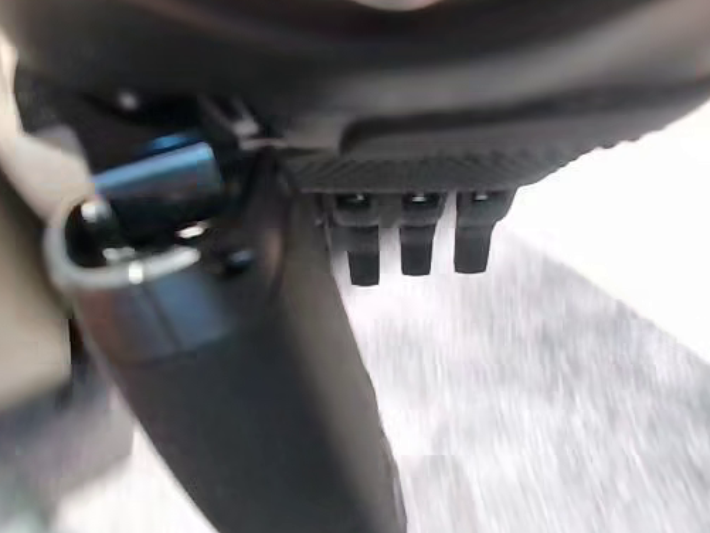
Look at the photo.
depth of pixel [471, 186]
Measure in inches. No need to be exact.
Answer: 3 in.
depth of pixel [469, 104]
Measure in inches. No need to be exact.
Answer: 2 in.
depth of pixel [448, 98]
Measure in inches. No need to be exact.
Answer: 2 in.
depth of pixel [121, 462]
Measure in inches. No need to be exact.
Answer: 19 in.
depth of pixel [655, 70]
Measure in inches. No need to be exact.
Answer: 2 in.
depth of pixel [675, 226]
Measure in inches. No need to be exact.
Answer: 23 in.
